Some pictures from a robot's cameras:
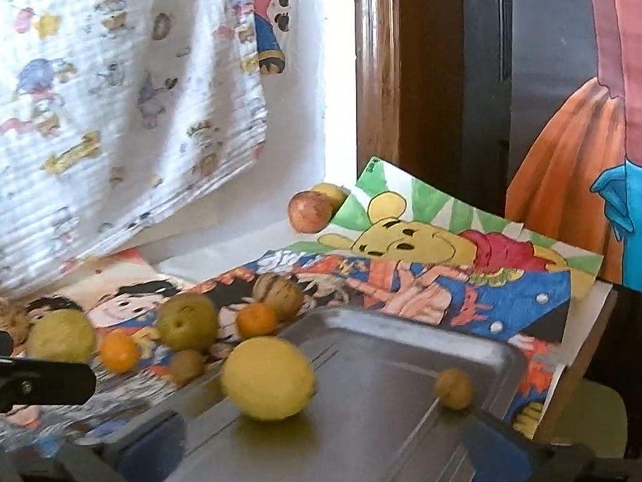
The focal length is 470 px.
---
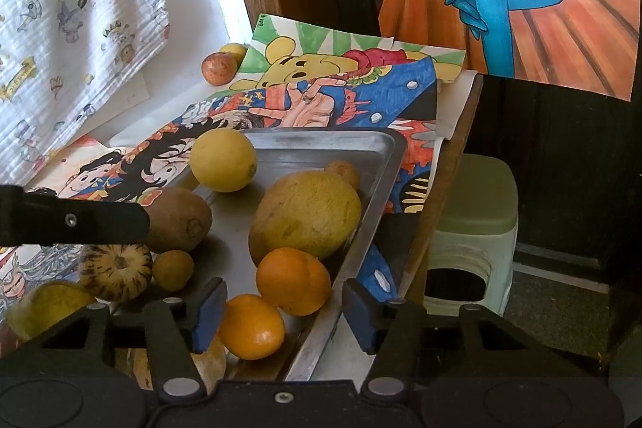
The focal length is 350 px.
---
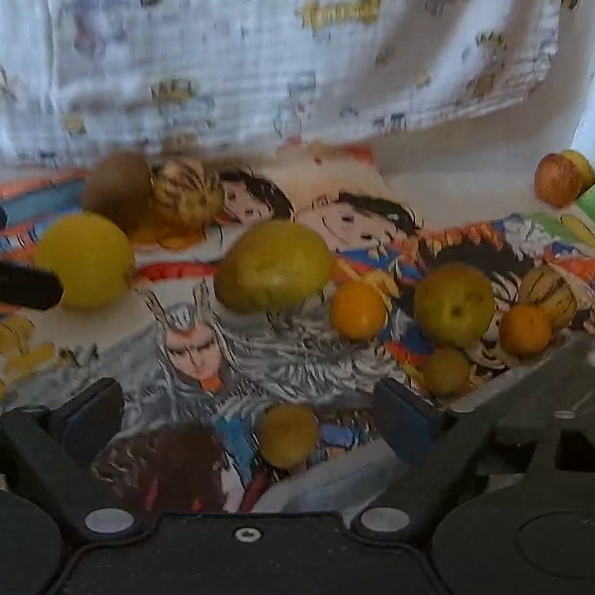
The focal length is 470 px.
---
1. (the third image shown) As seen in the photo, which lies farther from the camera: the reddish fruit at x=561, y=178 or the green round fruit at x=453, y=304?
reddish fruit
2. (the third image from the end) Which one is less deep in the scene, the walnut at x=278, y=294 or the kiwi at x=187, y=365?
kiwi
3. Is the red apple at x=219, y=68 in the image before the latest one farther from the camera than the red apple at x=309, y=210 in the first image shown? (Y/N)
N
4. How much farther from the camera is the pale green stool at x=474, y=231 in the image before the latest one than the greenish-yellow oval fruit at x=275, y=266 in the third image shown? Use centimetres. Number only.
30
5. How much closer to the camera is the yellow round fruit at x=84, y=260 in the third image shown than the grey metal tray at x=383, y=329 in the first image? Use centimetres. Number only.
16
